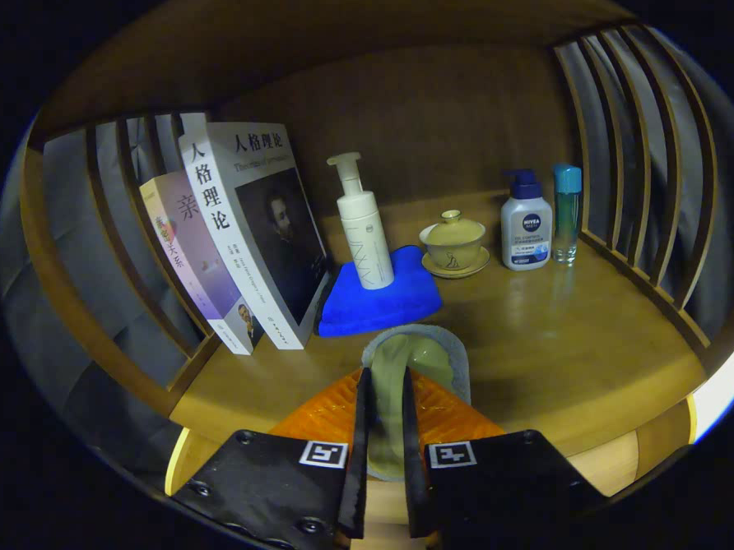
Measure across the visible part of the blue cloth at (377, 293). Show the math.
Real size ≈ 12.4 cm
Edge pixels: (324, 309), (432, 277)
Size in the image = √((432 - 324)² + (309 - 277)²) = 113 px
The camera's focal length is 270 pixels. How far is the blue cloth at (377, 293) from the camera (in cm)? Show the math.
Depth = focal length × real size / size in the image = 270 × 12.4 / 113 = 29.6 cm
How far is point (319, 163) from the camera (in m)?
0.34
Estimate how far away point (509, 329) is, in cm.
23.1
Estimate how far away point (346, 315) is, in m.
0.27
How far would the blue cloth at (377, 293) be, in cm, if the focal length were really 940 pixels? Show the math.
Depth = focal length × real size / size in the image = 940 × 12.4 / 113 = 103.2 cm
